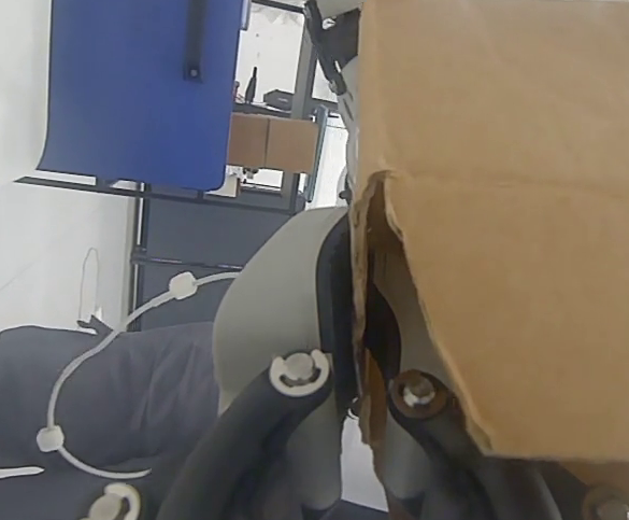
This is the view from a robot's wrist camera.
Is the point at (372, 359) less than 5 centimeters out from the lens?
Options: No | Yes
No
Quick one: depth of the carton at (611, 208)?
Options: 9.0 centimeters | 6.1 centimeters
9.0 centimeters
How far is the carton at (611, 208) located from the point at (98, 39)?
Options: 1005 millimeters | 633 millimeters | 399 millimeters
633 millimeters
